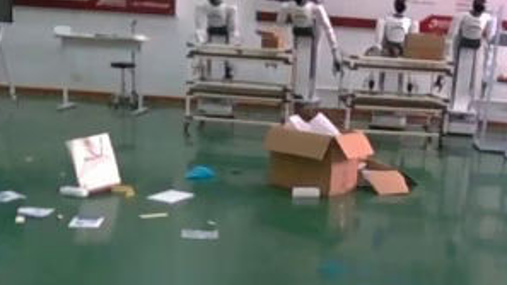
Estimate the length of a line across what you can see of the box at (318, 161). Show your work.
True span: about 59.5 cm
Edges: (270, 157), (359, 165)
Span in the image = sqrt((359 - 270)^2 + (165 - 157)^2) = 89 px
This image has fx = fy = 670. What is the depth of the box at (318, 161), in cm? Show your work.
Depth = focal length * true span / span in the image = 670 * 59.5 / 89 = 447.9 cm
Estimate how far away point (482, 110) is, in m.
6.810
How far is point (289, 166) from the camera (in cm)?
443.5
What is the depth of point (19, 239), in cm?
328.5
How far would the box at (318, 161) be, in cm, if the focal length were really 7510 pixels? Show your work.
Depth = focal length * true span / span in the image = 7510 * 59.5 / 89 = 5020.7 cm
